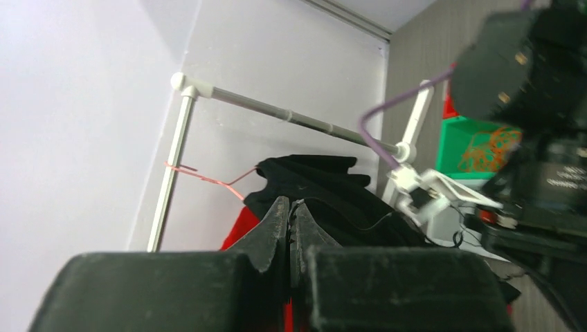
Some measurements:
Prompt: What depth would a depth sensor at the camera report for point (x=93, y=37)?
Response: 65.9 cm

Prompt: What depth would a depth sensor at the camera report for point (x=509, y=66)?
Response: 17.0 cm

Prompt: What depth would a depth sensor at the camera report for point (x=95, y=211)?
Response: 60.8 cm

Prompt: What depth would a depth sensor at the camera report for point (x=547, y=251)?
Response: 18.8 cm

Prompt: What depth would a depth sensor at the camera report for point (x=284, y=16)?
Response: 85.5 cm

Prompt: What depth would a depth sensor at the camera report for point (x=476, y=60)?
Response: 18.9 cm

Prompt: Could you estimate how far point (x=362, y=209) is from the camera?
Response: 65.4 cm

